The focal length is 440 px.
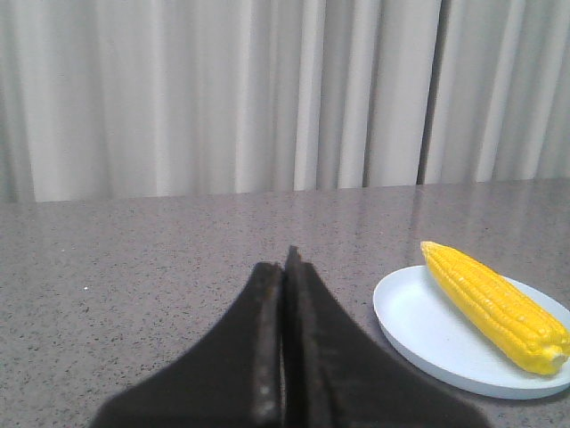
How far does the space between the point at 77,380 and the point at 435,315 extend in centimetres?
31.9

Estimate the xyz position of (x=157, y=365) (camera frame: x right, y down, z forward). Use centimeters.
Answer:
(-10.3, 13.7, 35.4)

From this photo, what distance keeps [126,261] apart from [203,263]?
8.9 centimetres

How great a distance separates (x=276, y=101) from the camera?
0.754m

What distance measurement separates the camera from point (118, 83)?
26.84 inches

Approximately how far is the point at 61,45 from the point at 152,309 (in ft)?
1.418

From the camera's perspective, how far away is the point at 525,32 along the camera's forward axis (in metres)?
0.803

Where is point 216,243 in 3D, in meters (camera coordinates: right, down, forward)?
(-0.089, 0.064, 0.566)

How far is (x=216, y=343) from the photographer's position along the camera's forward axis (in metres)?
0.076

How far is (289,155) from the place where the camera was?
78.6cm

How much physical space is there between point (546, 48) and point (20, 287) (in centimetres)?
93.3

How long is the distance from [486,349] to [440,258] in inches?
3.95

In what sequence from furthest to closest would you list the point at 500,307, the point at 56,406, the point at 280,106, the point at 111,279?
the point at 280,106, the point at 111,279, the point at 500,307, the point at 56,406

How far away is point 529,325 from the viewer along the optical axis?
0.348 m

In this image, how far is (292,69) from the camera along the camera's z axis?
737 millimetres

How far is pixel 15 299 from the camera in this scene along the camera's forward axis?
1.427ft

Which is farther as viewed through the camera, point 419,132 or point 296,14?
point 419,132

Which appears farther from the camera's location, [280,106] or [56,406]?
[280,106]

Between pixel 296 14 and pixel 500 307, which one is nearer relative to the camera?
pixel 500 307

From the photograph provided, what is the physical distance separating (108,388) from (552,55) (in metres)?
0.905

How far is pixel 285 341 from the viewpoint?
4.29 inches

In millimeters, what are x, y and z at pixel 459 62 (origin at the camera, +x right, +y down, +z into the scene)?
(313, -237, 795)

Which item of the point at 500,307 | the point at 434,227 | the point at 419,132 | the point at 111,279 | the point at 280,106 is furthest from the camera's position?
the point at 419,132
